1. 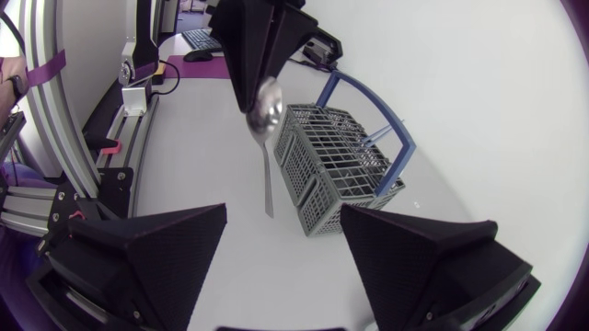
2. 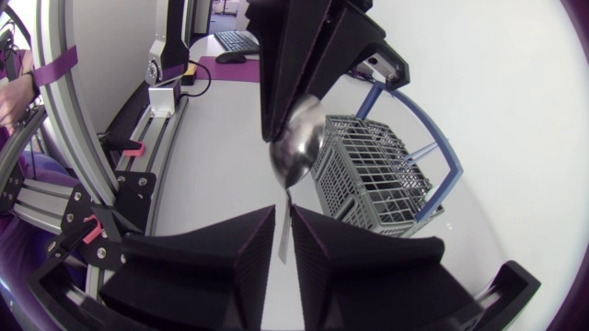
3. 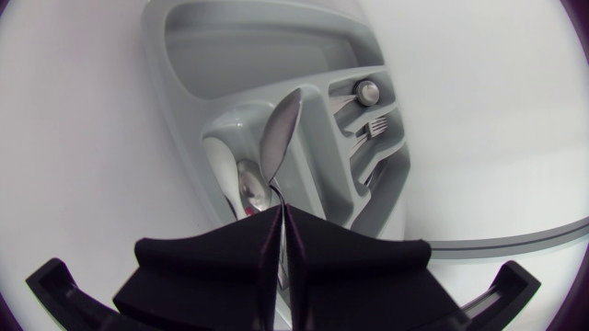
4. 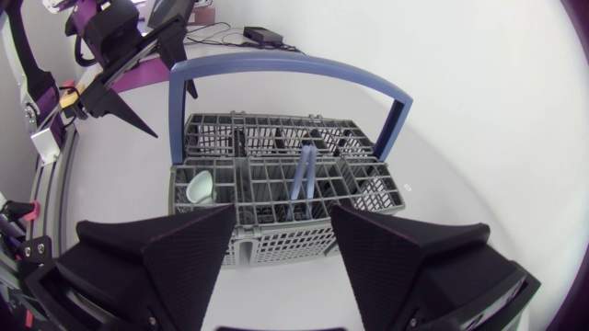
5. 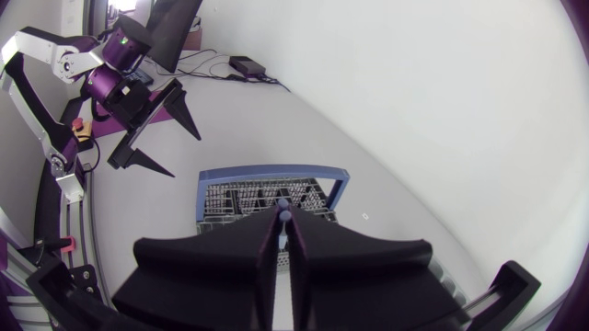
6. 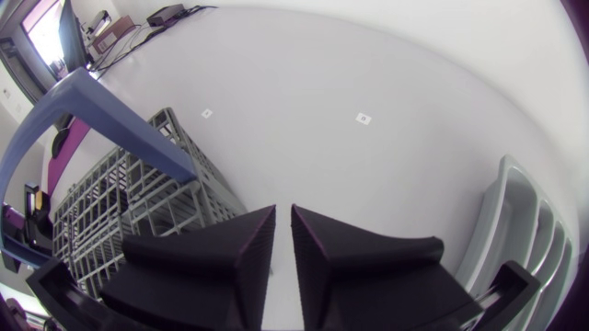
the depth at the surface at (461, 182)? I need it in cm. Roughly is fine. Roughly 19 cm
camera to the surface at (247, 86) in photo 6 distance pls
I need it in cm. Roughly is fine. Roughly 33 cm
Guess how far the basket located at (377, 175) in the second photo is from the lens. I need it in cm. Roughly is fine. Roughly 27 cm
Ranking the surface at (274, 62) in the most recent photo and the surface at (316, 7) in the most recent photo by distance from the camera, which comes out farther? The surface at (316, 7) in the most recent photo
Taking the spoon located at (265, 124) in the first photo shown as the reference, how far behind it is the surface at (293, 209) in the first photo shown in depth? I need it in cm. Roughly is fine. Roughly 25 cm
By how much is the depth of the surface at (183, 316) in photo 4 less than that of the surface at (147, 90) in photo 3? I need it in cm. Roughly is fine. 6 cm
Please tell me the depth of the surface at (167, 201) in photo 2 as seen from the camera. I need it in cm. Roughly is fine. Roughly 29 cm
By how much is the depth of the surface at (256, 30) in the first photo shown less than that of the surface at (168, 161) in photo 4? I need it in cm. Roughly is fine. 20 cm
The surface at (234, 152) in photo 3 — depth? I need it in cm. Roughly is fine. Roughly 15 cm
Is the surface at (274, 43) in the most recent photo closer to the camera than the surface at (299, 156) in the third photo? Nope
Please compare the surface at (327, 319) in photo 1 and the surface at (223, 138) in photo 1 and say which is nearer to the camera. The surface at (327, 319) in photo 1
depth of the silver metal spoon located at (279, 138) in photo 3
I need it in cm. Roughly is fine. Roughly 10 cm
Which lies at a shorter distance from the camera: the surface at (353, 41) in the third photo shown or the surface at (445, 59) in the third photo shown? The surface at (353, 41) in the third photo shown
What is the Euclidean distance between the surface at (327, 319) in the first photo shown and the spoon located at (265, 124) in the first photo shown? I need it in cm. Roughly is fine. Roughly 29 cm
